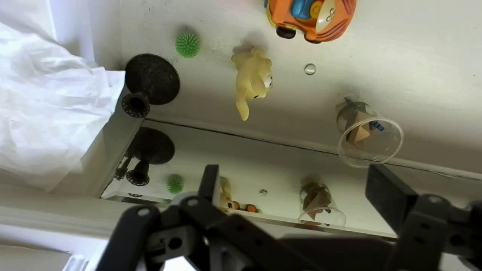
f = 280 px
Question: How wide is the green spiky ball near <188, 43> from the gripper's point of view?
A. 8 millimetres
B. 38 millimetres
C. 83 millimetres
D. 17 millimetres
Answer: B. 38 millimetres

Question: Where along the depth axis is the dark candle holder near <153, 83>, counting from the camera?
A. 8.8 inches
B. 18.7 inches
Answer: B. 18.7 inches

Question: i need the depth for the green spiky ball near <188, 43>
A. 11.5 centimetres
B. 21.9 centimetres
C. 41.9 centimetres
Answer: C. 41.9 centimetres

